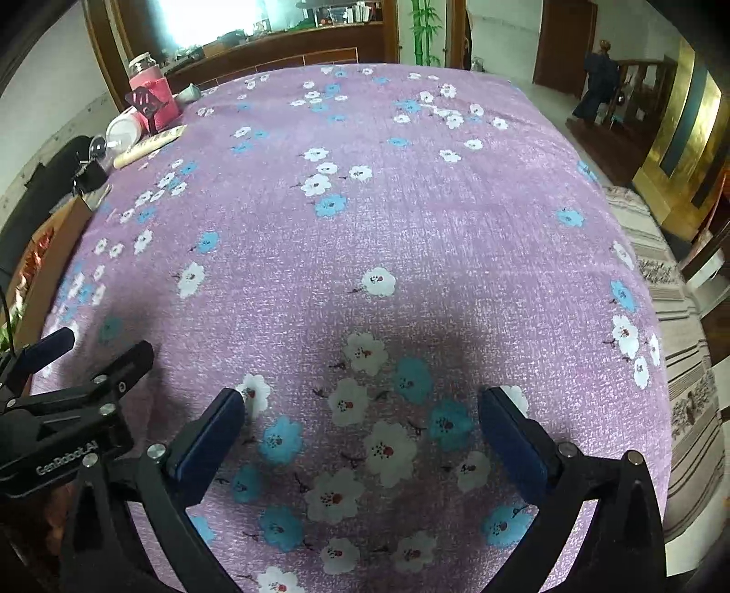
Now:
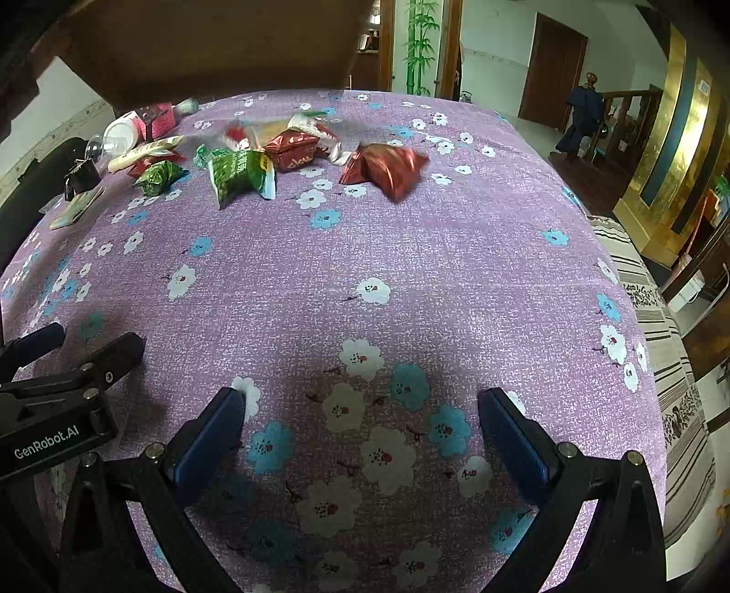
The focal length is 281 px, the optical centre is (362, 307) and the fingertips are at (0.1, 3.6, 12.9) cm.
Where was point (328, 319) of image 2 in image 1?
[334, 313]
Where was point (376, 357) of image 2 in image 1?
[380, 352]
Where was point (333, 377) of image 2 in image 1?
[338, 373]
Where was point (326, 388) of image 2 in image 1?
[331, 383]
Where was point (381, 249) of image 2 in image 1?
[387, 236]
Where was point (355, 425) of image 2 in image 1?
[358, 420]
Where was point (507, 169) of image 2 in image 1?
[519, 144]
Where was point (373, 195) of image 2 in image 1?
[379, 177]
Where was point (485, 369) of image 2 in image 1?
[489, 363]
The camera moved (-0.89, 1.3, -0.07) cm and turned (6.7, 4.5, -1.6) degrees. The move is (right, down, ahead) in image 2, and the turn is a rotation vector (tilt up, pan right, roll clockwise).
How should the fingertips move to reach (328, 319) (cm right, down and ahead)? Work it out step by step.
Match in image 1: (334, 313)
Lens distortion: small
Without the rotation = (334, 313) rotated by (-6.7, -4.5, 1.6) degrees = (310, 345)
Parallax in y = 345 − 319 = 26 px
Pixels from centre = 345 − 307 = 38 px
Depth = (focal length × move down − pixels from centre × move ahead) ÷ parallax = (281 × 1.3 − 38 × (-0.07)) ÷ 26 = (365.3 − (-2.66)) ÷ 26 = 367.96 ÷ 26 = 14.2 cm
Right of the camera = (x − centre x) × depth ÷ focal length = (328 − 362) × 14.2 ÷ 281 = -1.7 cm
Down from the camera = (y − centre y) × depth ÷ focal length = (319 − 307) × 14.2 ÷ 281 = 0.6 cm
Offset = (right, down, depth) − fingertips = (-1.7, 0.6, 14.2) − (0.1, 3.6, 12.9) = (-1.8, -3.0, 1.3) cm
Between the fingers? no
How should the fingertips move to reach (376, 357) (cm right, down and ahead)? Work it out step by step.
Match in image 1: (380, 352)
Lens distortion: small
Without the rotation = (380, 352) rotated by (-6.7, -4.5, 1.6) degrees = (356, 387)
Parallax in y = 387 − 357 = 30 px
Pixels from centre = 387 − 307 = 80 px
Depth = (focal length × move down − pixels from centre × move ahead) ÷ parallax = (281 × 1.3 − 80 × (-0.07)) ÷ 30 = (365.3 − (-5.6)) ÷ 30 = 370.9 ÷ 30 = 12.4 cm
Right of the camera = (x − centre x) × depth ÷ focal length = (376 − 362) × 12.4 ÷ 281 = 0.6 cm
Down from the camera = (y − centre y) × depth ÷ focal length = (357 − 307) × 12.4 ÷ 281 = 2.2 cm
Offset = (right, down, depth) − fingertips = (0.6, 2.2, 12.4) − (0.1, 3.6, 12.9) = (0.5, -1.4, -0.5) cm
Between the fingers? maybe
